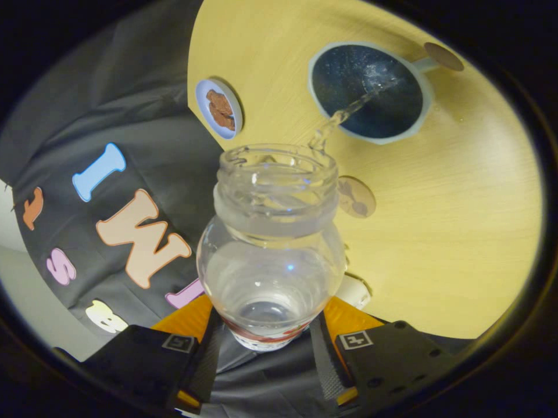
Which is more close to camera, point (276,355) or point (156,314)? The closer one is point (156,314).
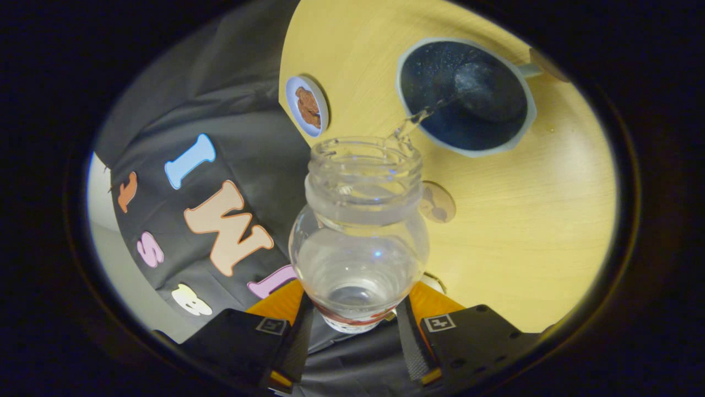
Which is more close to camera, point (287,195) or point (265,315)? The closer one is point (265,315).
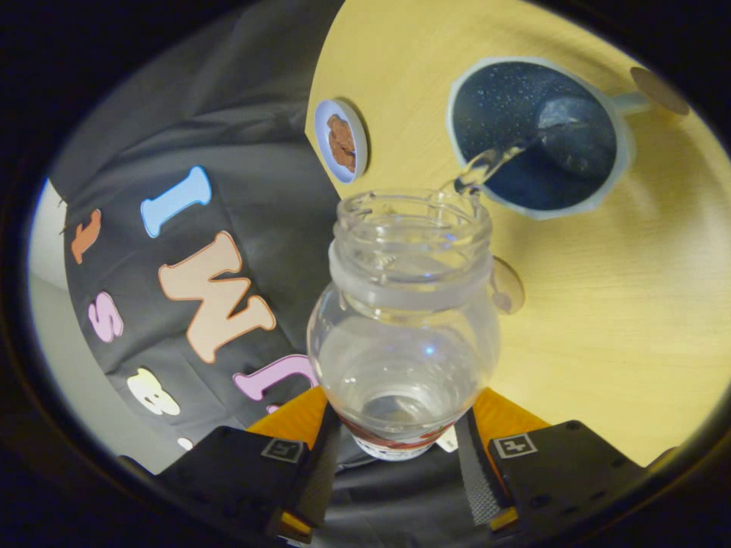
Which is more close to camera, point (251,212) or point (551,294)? The closer one is point (551,294).
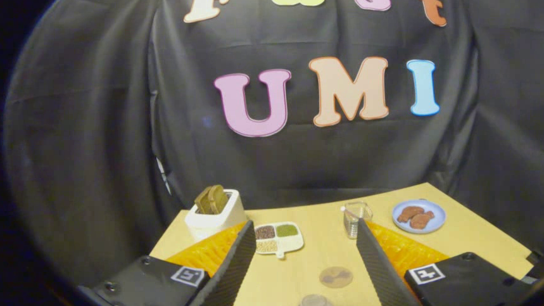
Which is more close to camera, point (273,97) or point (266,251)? The closer one is point (266,251).
